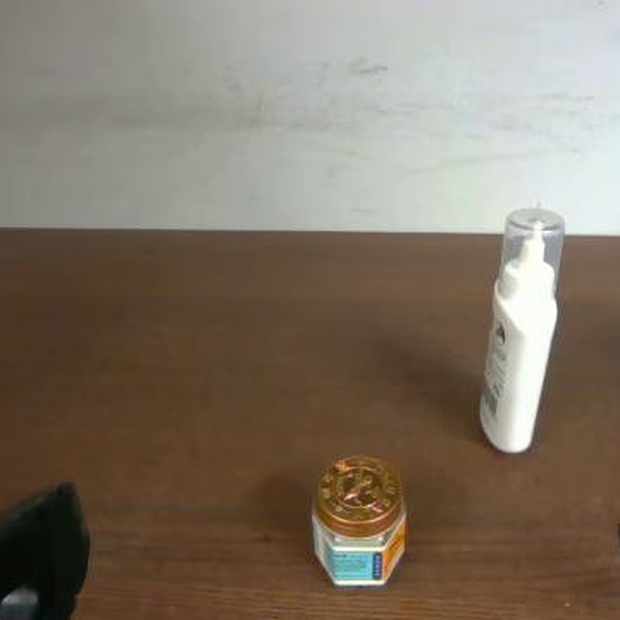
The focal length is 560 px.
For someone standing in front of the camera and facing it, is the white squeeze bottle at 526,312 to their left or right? left
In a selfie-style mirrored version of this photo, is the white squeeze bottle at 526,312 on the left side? yes
